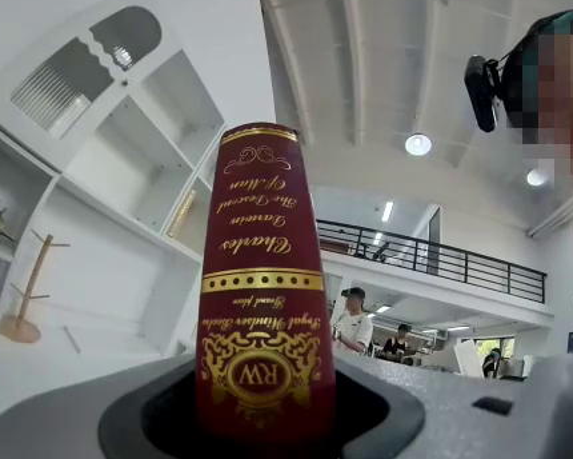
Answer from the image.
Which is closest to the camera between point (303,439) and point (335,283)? point (303,439)
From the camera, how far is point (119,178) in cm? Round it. about 67 cm
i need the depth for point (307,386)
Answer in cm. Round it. about 6 cm
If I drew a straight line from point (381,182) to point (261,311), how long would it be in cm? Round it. about 613 cm
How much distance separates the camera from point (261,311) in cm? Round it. about 7 cm
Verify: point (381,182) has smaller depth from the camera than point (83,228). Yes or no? no
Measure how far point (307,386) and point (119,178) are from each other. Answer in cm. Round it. about 96 cm
